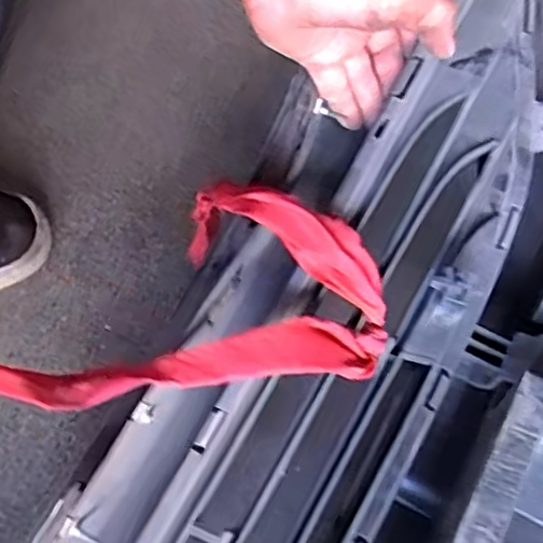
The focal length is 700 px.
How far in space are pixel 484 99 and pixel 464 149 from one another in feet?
0.111

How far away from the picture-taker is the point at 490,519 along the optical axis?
342mm

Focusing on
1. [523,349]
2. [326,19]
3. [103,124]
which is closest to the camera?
[326,19]

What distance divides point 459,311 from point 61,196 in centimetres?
39.9

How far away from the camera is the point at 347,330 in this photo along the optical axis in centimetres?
42.6

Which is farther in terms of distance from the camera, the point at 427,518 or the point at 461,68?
the point at 427,518

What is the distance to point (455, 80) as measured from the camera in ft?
1.474

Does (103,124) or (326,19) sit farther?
(103,124)

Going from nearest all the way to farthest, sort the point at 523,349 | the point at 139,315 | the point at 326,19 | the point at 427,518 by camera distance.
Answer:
the point at 326,19 < the point at 523,349 < the point at 427,518 < the point at 139,315

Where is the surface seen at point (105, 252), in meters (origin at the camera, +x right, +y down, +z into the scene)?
(-0.148, -0.018, 0.628)

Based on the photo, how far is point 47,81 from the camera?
713mm

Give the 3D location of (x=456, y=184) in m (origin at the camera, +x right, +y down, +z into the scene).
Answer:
(0.138, -0.066, 0.520)

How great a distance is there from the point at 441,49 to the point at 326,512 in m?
0.287

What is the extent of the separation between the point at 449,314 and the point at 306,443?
0.169m

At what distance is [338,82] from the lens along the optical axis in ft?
1.491

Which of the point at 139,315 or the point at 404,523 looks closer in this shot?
the point at 404,523

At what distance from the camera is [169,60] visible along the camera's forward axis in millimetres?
745

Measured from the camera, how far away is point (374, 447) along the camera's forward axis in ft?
1.455

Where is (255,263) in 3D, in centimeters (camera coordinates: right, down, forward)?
(-1.0, -0.6, 46.8)

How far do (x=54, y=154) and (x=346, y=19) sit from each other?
1.273 ft

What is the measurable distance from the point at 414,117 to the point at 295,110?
0.094 meters

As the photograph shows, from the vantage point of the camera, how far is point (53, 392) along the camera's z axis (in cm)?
39.2

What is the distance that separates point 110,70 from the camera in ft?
2.405
